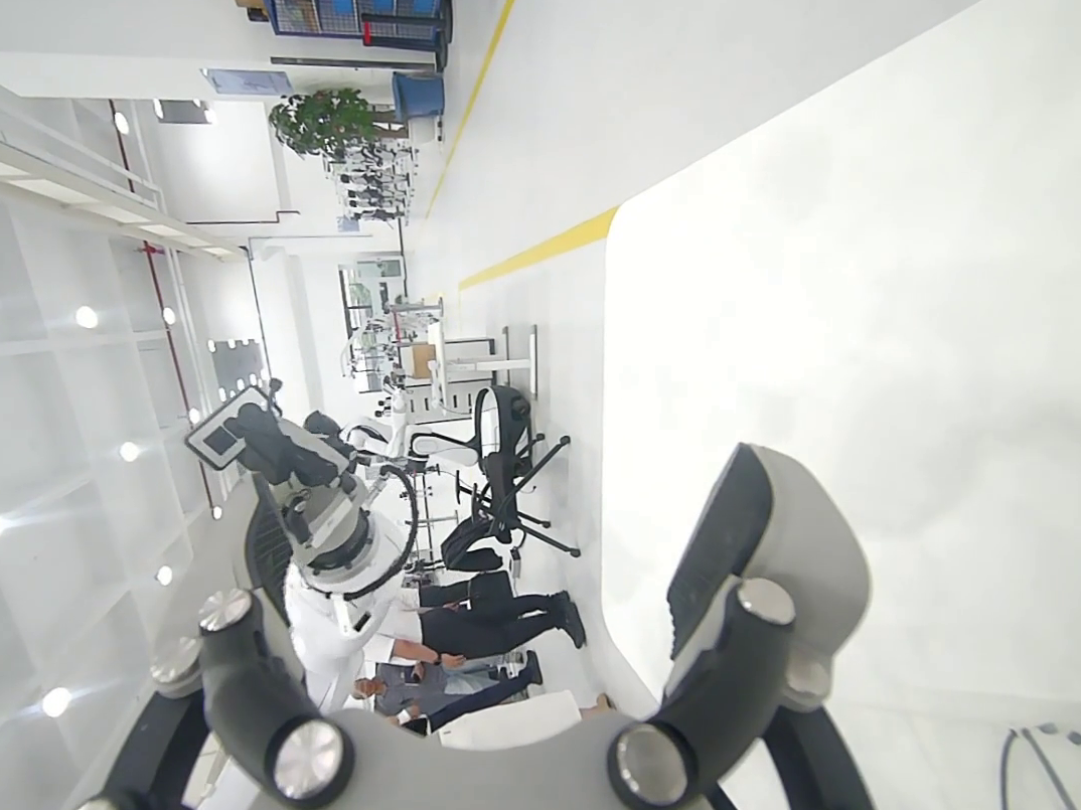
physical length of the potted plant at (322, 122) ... 1.041 metres
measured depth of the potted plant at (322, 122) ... 4.673 metres
